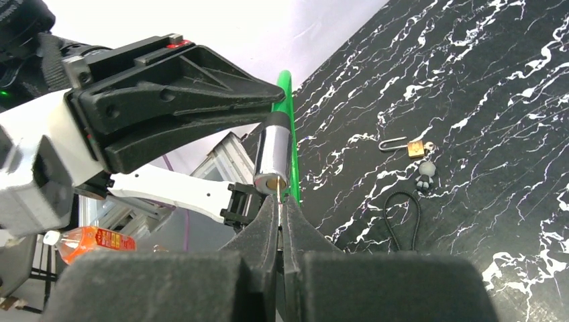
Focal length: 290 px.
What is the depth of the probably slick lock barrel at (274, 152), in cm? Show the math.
True span ≈ 1.9 cm
Endpoints: (258, 152), (291, 154)
Span in pixels = √((291 - 258)² + (154 - 152)²) = 33 px
Depth = focal length · true span / span in pixels = 290 · 1.9 / 33 = 16.7 cm
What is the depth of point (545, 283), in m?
0.36
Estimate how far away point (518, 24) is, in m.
0.55
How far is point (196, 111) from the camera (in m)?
0.20
